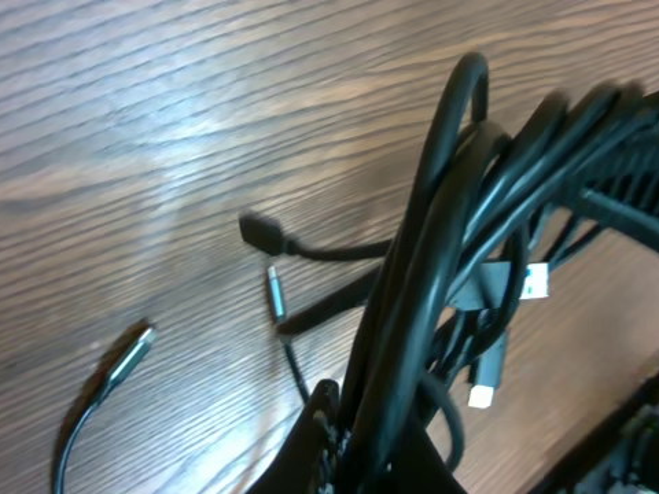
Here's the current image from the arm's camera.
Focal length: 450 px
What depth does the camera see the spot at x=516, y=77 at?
about 318 mm
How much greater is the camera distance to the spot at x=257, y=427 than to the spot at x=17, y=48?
about 62 mm
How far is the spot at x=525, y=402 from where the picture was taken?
about 357 mm
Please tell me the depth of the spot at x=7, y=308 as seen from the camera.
about 211 mm
